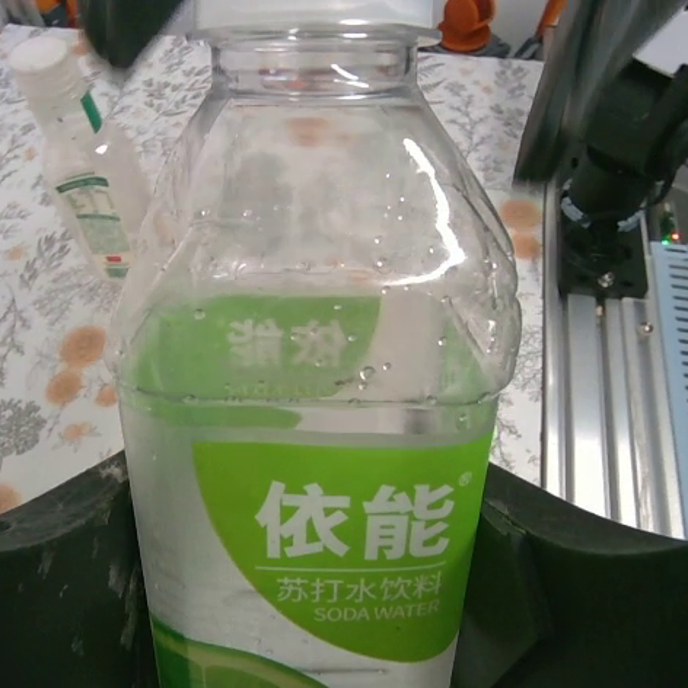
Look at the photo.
Does the green label @ <352, 538> measure less than 20 mm from side to side? Answer yes or no.

no

The bottle @ <92, 174> — depth, in mm?

Somewhere near 414 mm.

camera to the green label @ <352, 538> distance pls
In mm, please.

I'd say 71 mm.

